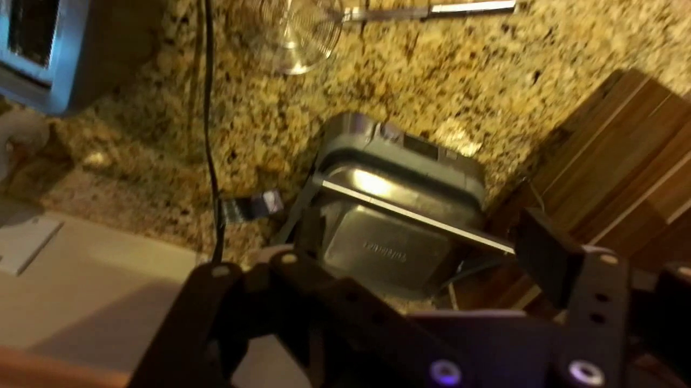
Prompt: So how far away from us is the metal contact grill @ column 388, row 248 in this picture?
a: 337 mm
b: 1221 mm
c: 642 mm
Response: c

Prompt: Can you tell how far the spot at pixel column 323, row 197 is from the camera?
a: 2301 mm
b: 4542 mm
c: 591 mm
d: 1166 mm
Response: c

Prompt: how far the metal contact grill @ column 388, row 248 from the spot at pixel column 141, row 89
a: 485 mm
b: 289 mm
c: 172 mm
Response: a

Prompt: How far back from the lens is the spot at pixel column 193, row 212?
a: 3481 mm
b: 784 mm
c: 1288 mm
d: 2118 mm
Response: b

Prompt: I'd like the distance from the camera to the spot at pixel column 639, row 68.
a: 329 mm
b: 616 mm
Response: b

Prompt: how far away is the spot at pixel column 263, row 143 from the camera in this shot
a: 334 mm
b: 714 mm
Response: b

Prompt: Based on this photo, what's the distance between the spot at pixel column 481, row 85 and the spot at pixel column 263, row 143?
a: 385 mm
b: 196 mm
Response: a

